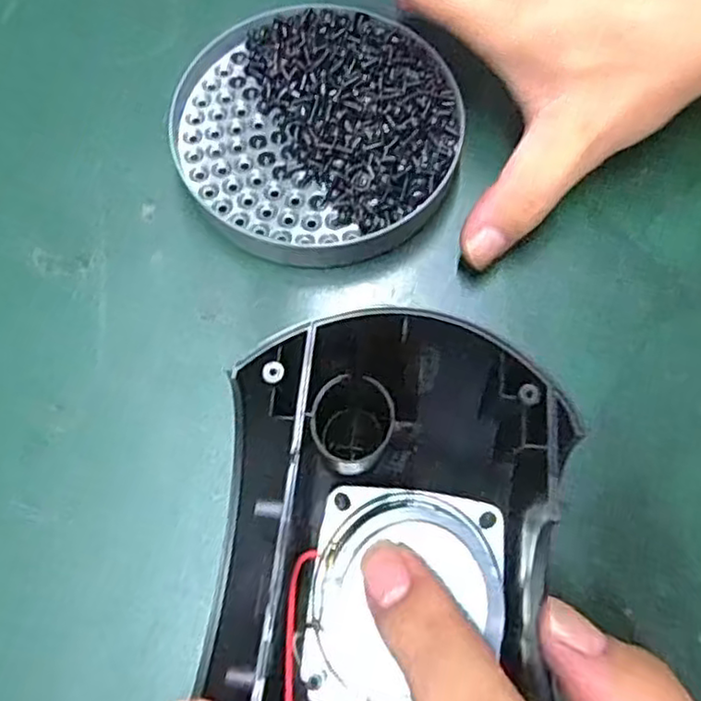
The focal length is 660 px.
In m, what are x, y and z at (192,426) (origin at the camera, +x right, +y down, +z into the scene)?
(-0.053, 0.022, 0.243)

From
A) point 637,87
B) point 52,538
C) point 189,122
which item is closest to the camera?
point 637,87

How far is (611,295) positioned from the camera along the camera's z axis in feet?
0.82

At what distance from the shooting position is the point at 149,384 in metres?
0.25

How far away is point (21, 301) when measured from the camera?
0.832ft

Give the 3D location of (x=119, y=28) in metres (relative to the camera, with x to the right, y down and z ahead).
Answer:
(-0.105, -0.147, 0.284)

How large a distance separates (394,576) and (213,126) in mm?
180

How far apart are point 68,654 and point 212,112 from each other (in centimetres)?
18.7

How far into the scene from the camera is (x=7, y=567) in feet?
0.77

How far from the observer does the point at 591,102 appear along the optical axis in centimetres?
21.9

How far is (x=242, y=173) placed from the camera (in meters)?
0.26

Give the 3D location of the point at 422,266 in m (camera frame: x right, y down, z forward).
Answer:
(0.028, -0.035, 0.256)

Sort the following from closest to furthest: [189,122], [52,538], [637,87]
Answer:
1. [637,87]
2. [52,538]
3. [189,122]

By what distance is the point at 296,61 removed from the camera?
25.8 cm

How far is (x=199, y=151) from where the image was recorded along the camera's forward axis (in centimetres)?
25.8

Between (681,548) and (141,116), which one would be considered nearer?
(681,548)

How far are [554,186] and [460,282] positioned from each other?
0.05m

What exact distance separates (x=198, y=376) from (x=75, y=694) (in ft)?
0.30

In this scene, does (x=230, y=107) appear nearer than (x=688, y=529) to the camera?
No

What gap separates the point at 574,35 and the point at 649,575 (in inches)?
7.09

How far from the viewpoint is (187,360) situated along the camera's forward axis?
0.25 m

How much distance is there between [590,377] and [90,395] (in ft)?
0.58
